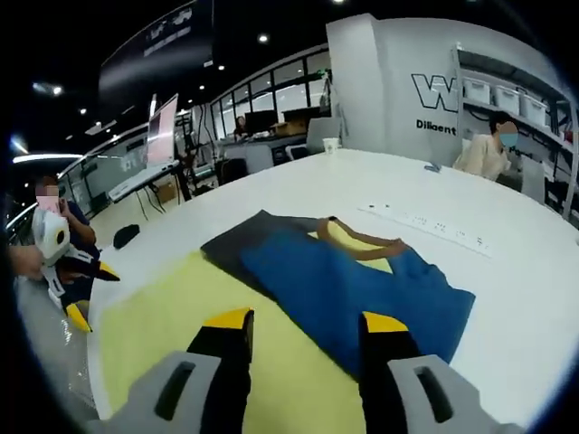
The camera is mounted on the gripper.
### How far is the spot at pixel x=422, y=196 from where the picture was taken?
~39.3cm

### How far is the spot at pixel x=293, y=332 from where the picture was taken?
~16.4cm

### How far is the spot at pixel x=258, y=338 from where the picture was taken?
~16.0cm

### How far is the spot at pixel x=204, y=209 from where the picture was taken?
~45.9cm

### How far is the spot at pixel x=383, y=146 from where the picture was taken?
~210.6cm

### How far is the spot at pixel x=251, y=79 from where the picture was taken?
~375.6cm

